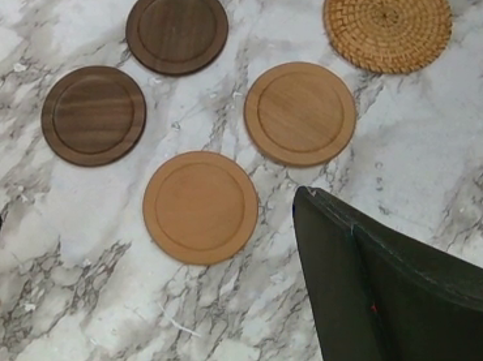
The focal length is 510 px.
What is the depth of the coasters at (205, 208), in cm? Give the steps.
Real size ~ 9.0 cm
Edges: (142, 208), (257, 208)
Size in pixels = 257 - 142 = 115 px
Depth = focal length * real size / size in pixels = 510 * 9.0 / 115 = 39.9 cm
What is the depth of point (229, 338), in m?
0.380
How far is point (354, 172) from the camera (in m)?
0.407
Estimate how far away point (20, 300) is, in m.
0.400
